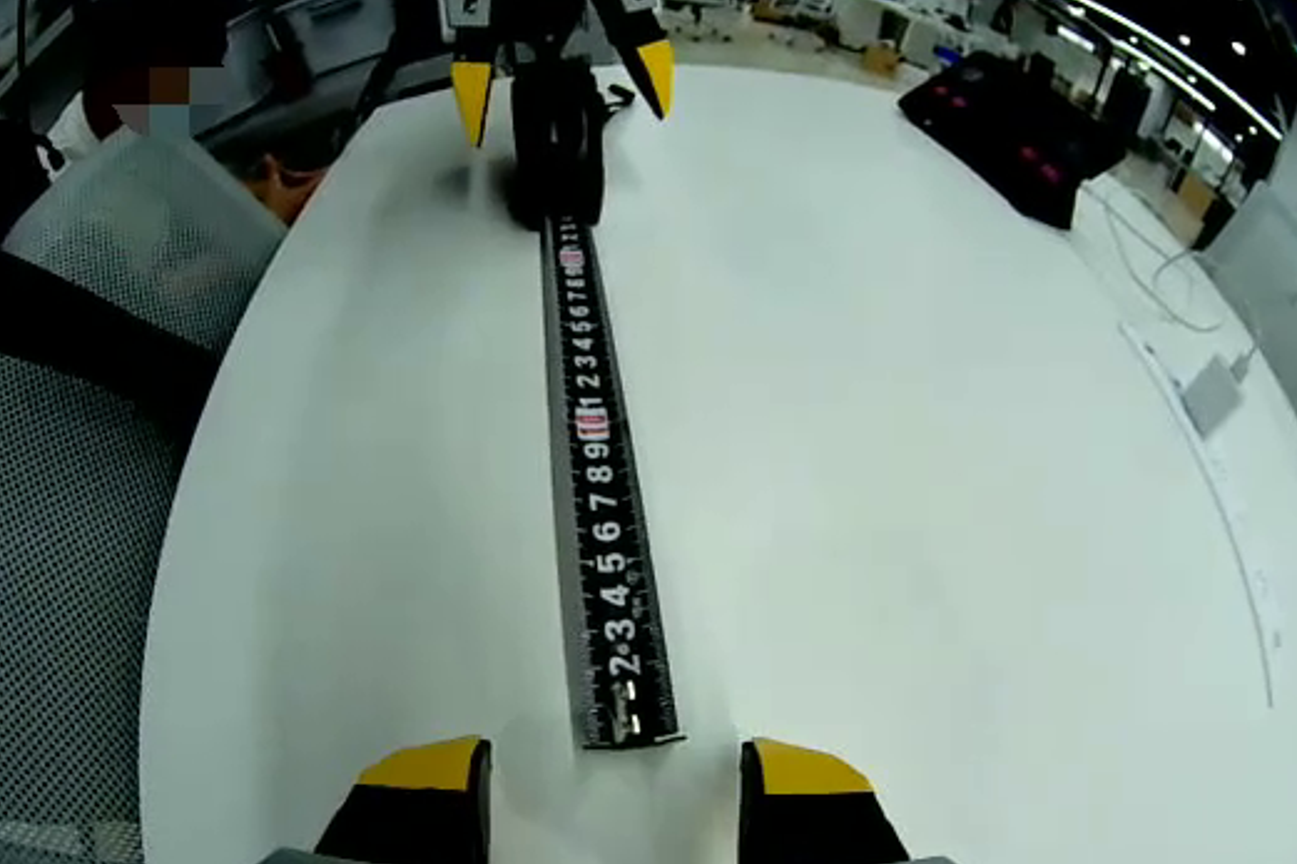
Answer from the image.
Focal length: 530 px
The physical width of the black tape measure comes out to one inch.
